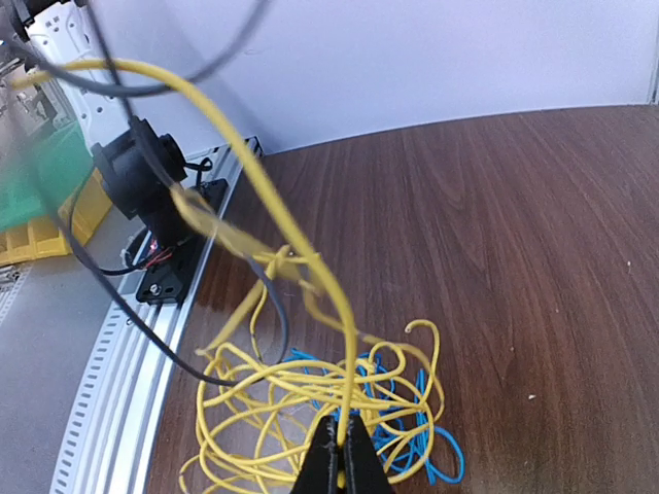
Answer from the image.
What distance separates the point at (599,340) from the camera? In metres, please. Roughly is fine. roughly 0.20m
Camera-to-point at (510,73) range? In metres, please. Roughly is fine. roughly 0.42m
Please report the distance between the lens and the point at (37,262). In metres, please. Roughly is fine. roughly 0.49m
Farther one, the point at (473,411) or the point at (523,89)? the point at (523,89)
Tell me if the point at (202,29) is nearer to the camera than 0.2m. Reply YES or NO. NO
